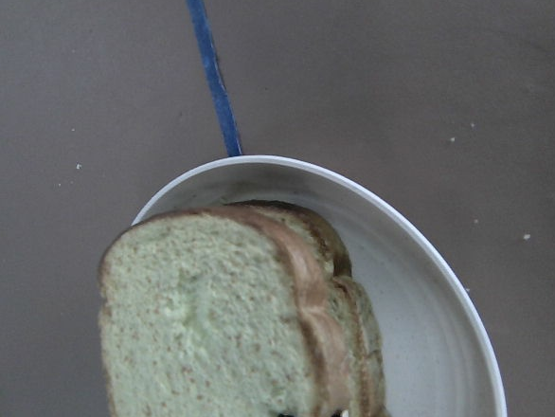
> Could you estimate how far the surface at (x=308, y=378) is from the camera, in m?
0.124 metres
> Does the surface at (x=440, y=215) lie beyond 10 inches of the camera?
No
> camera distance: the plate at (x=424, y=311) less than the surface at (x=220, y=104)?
Yes
